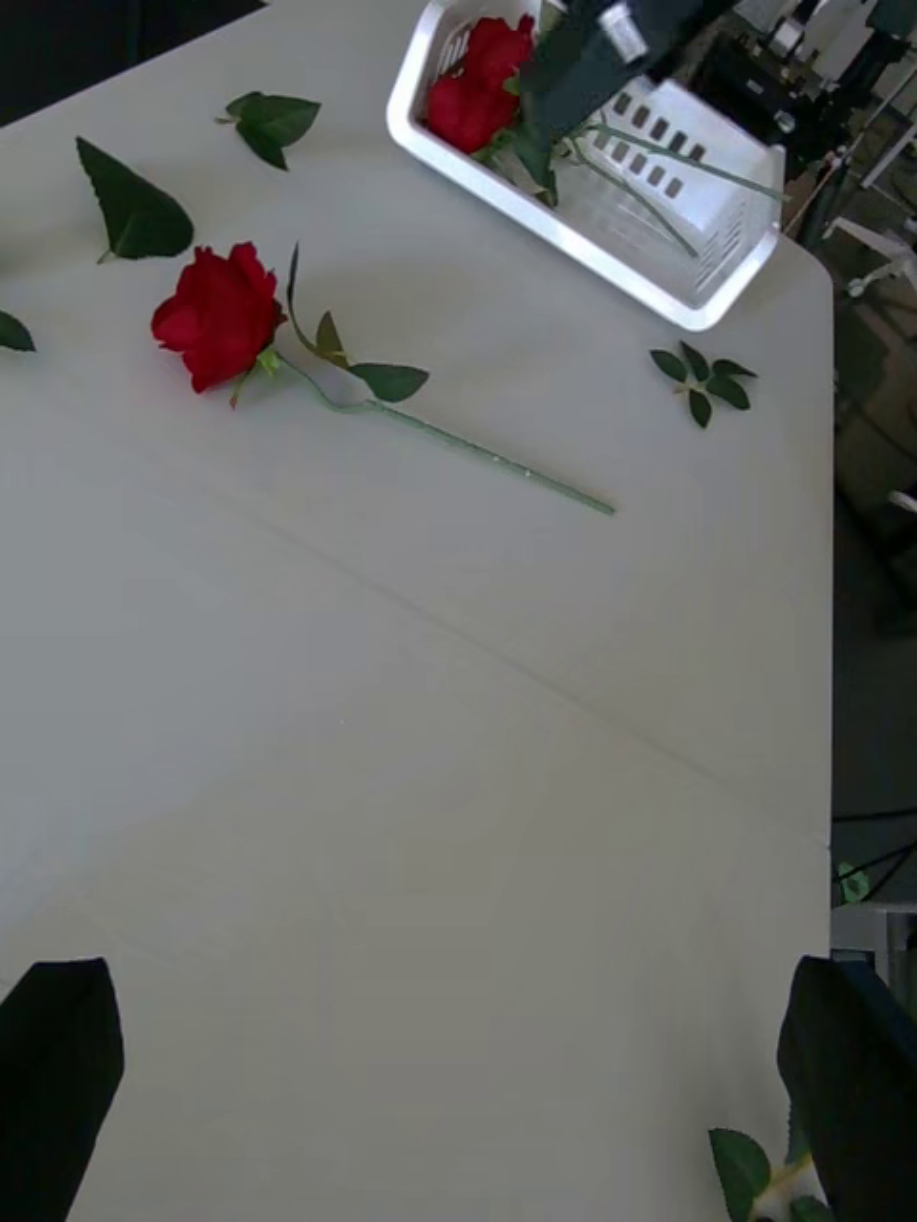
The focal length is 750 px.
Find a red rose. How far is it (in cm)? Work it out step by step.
Pixel: (218, 319)
Endpoints: (170, 348), (270, 273)
Size in the image = √((270 − 170)² + (348 − 273)²) = 125 px
Real size ≈ 7.4 cm
Distance from the camera = focal length × real size ÷ size in the image = 750 × 7.4 ÷ 125 = 44.4 cm
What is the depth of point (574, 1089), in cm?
34.9
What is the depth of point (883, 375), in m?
2.826
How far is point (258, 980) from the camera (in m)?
0.319
